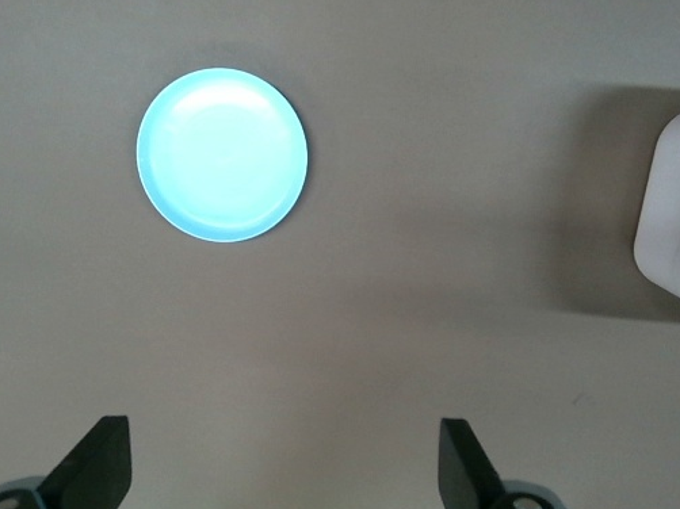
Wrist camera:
Question: does the camera sit more than 0.3 m from pixel (339,471)
A: No B: Yes
Answer: B

Question: does the camera sit more than 0.28 m from pixel (562,383)
A: Yes B: No
Answer: A

Question: does the camera sit more than 1 m from pixel (504,408)
A: Yes B: No
Answer: B

Question: does the camera sit more than 1.3 m from pixel (171,412)
A: Yes B: No
Answer: B

